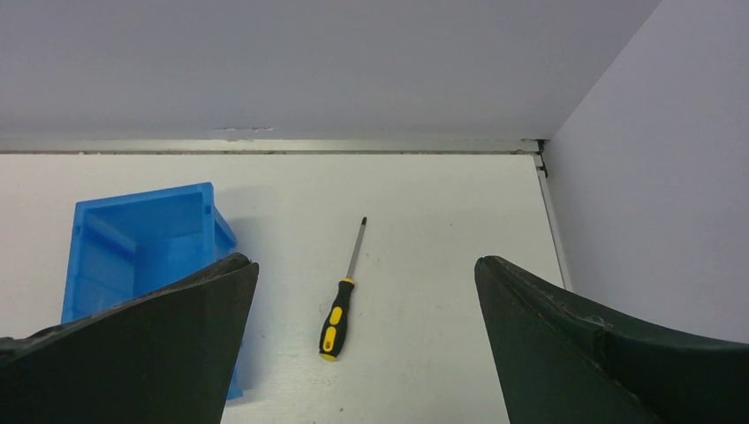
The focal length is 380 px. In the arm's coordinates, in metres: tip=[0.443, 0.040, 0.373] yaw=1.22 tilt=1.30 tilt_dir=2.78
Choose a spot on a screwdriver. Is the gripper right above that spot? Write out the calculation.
Screwdriver: at (336, 321)
Going straight down, the gripper lands at: (357, 348)
Error right in the picture ≈ -0.025 m
Error up in the picture ≈ 0.028 m
Picture right, in the arm's axes = (cos(yaw), sin(yaw)) = (cos(1.22), sin(1.22)) = (0.344, 0.939)
Picture up, in the arm's axes = (-sin(yaw), cos(yaw)) = (-0.939, 0.344)
Move = error right · picture right + error up · picture up = -0.025 · (0.344, 0.939) + 0.028 · (-0.939, 0.344) = (-0.035, -0.014) m
New position = tip + move = (0.443, 0.040) + (-0.035, -0.014) = (0.408, 0.026) m
Distance to move = √((-0.035)² + (-0.014)²) = 0.038 m
Lined up (within 0.02 m)? 0.038 ≥ 0.02, so no
